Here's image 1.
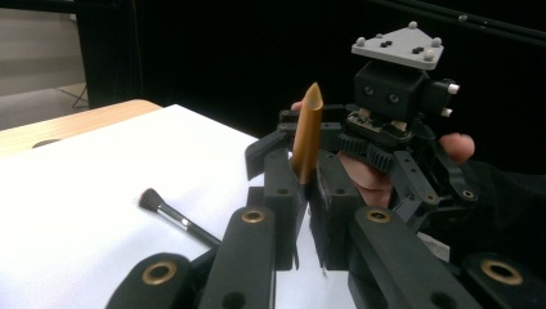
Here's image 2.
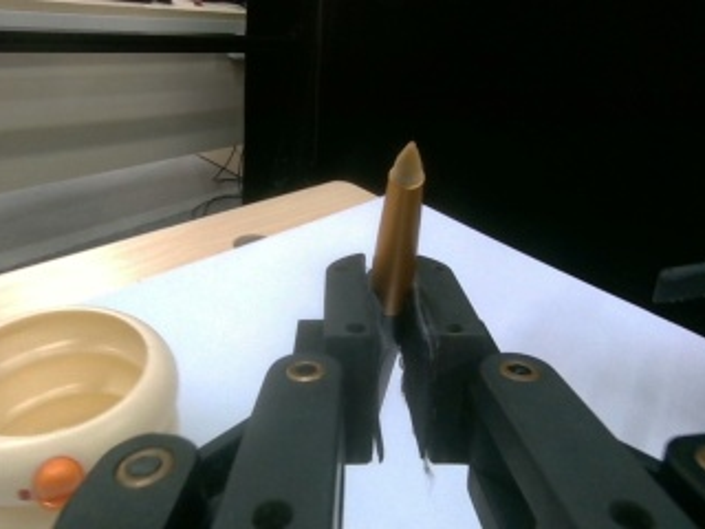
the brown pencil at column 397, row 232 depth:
8.8 cm
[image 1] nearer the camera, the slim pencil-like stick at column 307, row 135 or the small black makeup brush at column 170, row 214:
the slim pencil-like stick
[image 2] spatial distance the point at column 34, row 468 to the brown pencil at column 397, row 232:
16.9 cm
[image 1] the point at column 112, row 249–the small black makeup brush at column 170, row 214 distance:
6.7 cm
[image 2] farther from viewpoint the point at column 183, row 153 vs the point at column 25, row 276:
the point at column 183, row 153
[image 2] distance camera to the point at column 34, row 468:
16.9 cm
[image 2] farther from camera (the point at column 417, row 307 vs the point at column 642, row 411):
the point at column 642, row 411
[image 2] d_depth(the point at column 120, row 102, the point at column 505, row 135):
30.0 cm
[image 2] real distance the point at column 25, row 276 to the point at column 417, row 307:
46.0 cm
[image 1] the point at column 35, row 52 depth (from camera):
135.3 cm
